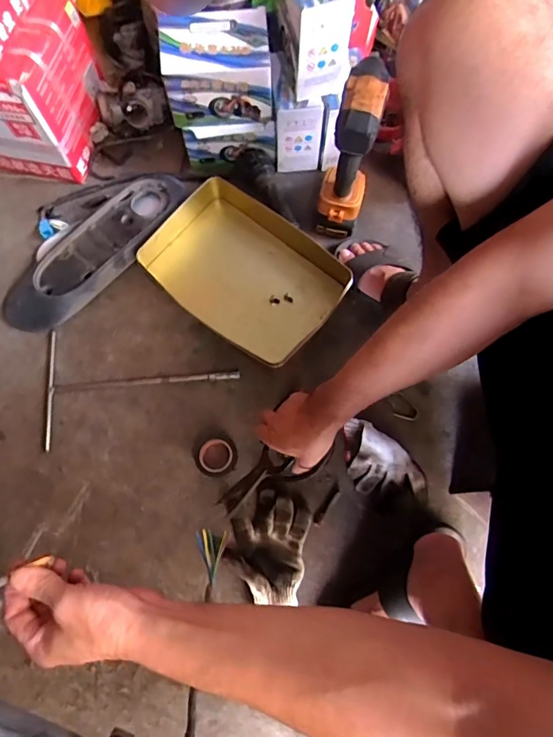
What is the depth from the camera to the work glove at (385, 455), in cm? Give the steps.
Edge pixels: (365, 420), (365, 495)
Physical span across the line of sight ≈ 11.1 cm
Span in pixels = 495 − 420 = 75 px
Focal length ≈ 460 px
Distance from the camera = focal length × physical span ÷ span in pixels = 460 × 11.1 ÷ 75 = 68.1 cm
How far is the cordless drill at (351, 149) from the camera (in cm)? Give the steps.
Edge pixels: (376, 53), (331, 236)
Physical span across the line of sight ≈ 28.8 cm
Span in pixels = √((376 − 331)² + (236 − 53)²) = 188 px
Distance from the camera = focal length × physical span ÷ span in pixels = 460 × 28.8 ÷ 188 = 70.5 cm
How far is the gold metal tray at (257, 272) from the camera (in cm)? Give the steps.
Edge pixels: (172, 213), (318, 330)
Physical span across the line of sight ≈ 30.9 cm
Span in pixels = √((318 − 172)² + (330 − 213)²) = 187 px
Distance from the camera = focal length × physical span ÷ span in pixels = 460 × 30.9 ÷ 187 = 76.0 cm
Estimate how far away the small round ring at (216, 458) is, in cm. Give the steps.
Edge pixels: (194, 456), (238, 456)
Physical span across the line of sight ≈ 6.6 cm
Span in pixels = 238 − 194 = 44 px
Distance from the camera = focal length × physical span ÷ span in pixels = 460 × 6.6 ÷ 44 = 69.0 cm
